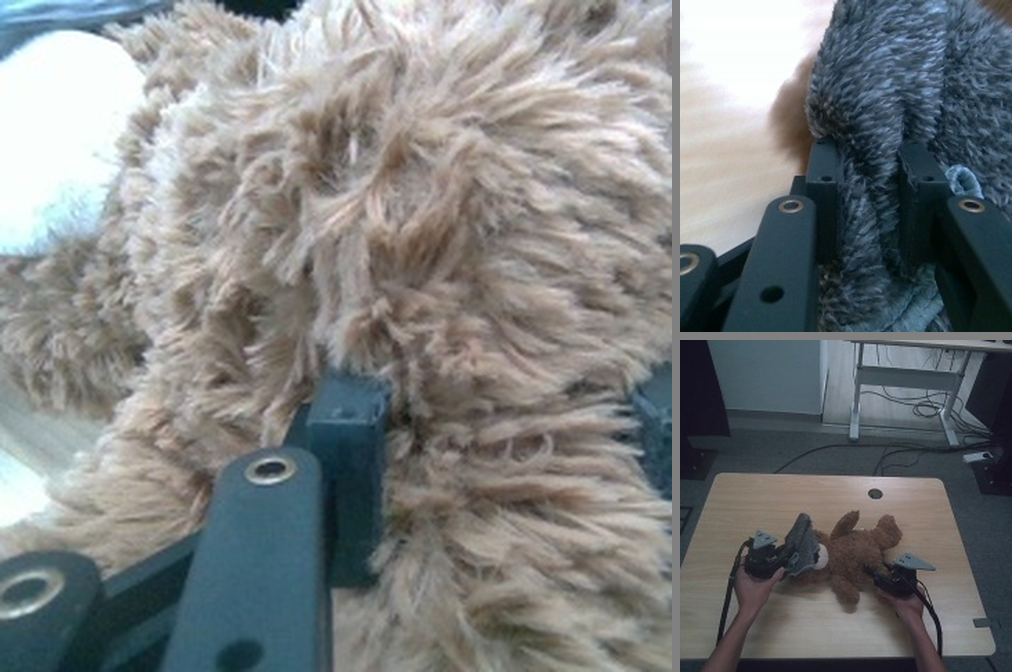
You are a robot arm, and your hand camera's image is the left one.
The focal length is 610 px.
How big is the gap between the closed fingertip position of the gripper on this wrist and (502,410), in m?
0.033

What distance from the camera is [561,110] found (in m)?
0.079

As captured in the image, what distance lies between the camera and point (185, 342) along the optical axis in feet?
0.324

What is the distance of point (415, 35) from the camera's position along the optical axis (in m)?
0.086

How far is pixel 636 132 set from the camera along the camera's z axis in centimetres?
7.7

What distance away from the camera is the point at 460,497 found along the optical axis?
0.247ft

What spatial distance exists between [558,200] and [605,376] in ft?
0.079

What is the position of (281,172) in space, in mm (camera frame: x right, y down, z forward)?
(-7, -23, 88)

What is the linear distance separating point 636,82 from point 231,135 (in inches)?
2.35

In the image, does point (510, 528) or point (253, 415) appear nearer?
point (510, 528)

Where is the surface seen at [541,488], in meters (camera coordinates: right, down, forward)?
(0.025, 0.019, 0.072)

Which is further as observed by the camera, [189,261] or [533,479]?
[189,261]

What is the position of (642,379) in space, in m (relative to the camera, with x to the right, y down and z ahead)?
(0.041, 0.006, 0.077)

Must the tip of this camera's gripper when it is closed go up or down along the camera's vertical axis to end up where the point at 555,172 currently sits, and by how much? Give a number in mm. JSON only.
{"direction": "up", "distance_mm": 28}

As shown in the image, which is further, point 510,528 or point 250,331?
point 250,331

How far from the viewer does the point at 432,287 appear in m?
0.079

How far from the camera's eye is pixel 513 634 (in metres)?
0.069

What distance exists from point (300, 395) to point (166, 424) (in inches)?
0.97

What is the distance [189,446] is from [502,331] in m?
0.051

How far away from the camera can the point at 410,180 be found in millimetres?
80

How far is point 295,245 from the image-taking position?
3.42 inches

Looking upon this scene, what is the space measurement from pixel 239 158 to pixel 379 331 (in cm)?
3.4

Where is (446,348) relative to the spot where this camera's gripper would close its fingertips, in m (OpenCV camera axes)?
(-0.013, -0.005, -0.032)

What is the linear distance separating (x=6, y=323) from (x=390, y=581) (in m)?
0.161

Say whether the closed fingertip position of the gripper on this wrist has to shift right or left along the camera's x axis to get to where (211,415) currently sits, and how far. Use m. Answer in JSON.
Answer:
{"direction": "left", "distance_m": 0.045}
